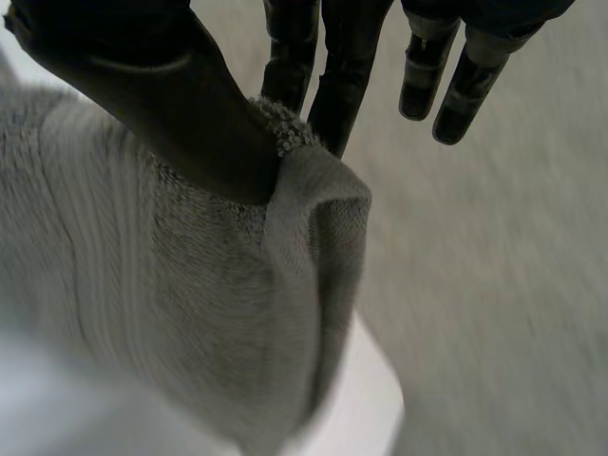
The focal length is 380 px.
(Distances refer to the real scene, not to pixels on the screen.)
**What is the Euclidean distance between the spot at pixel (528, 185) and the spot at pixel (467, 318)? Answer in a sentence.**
The distance separating the spot at pixel (528, 185) and the spot at pixel (467, 318) is roughly 221mm.

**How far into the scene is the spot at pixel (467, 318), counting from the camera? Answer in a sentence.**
The spot at pixel (467, 318) appears at a camera distance of 588mm.

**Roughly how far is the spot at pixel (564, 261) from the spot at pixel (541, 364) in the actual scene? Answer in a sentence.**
The estimated distance from the spot at pixel (541, 364) to the spot at pixel (564, 261) is 155mm.

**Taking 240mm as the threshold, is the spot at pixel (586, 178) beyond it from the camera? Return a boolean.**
true

